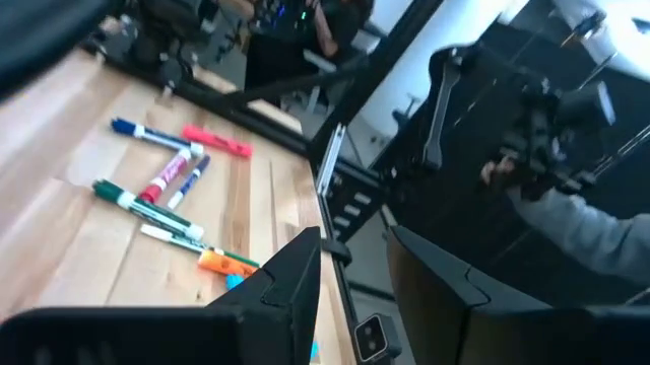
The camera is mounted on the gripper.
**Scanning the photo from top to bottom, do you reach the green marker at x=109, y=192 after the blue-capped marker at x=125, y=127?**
yes

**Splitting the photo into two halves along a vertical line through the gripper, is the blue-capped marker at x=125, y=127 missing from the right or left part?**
right

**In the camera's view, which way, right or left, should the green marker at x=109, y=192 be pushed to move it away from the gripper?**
left

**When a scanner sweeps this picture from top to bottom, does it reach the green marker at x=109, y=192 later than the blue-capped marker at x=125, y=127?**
yes

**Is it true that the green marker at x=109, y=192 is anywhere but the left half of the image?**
no

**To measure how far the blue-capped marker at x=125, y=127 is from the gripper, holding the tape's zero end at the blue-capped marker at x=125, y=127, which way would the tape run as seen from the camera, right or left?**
right

